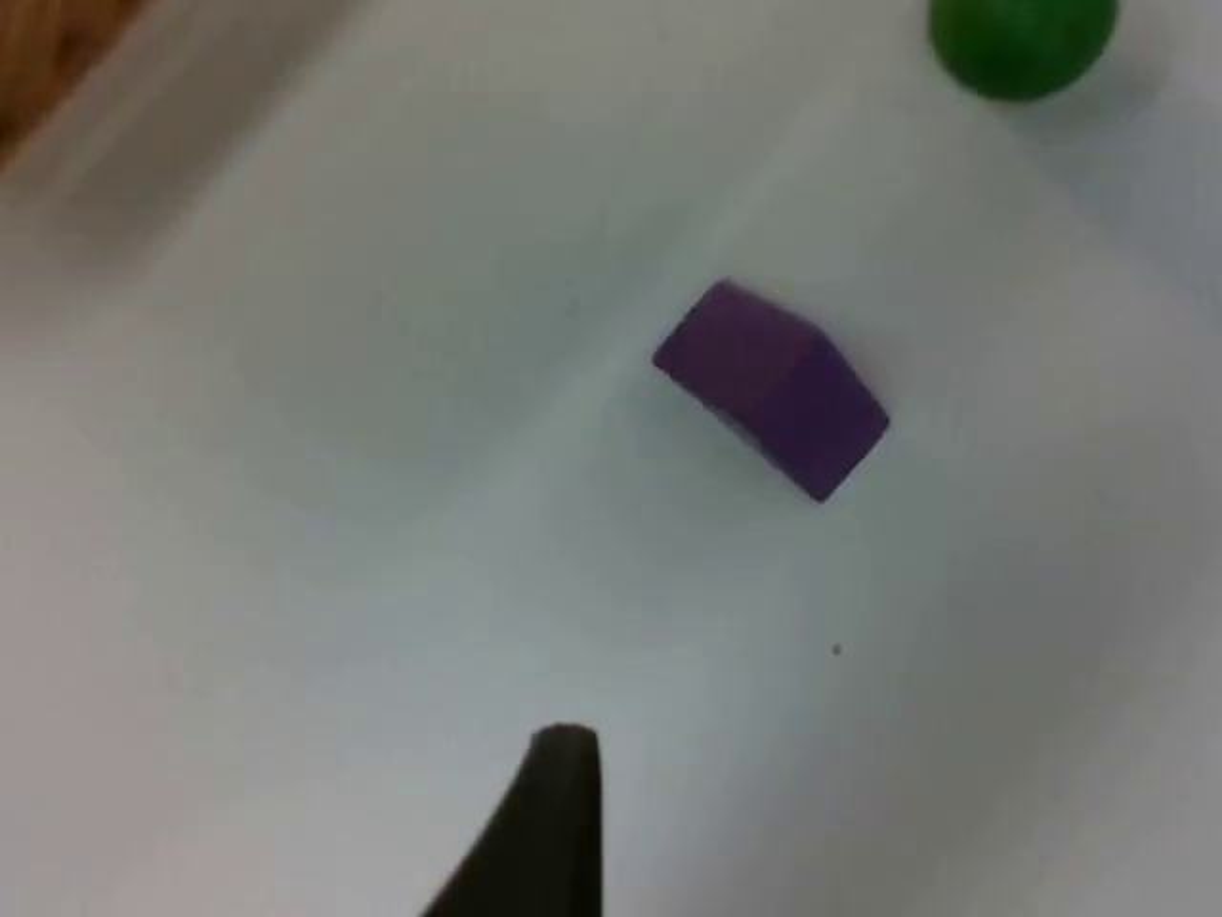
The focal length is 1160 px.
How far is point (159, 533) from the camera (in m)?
0.301
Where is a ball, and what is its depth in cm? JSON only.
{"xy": [1022, 39], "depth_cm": 27.6}
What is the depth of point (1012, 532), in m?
0.299
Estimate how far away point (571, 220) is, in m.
0.304
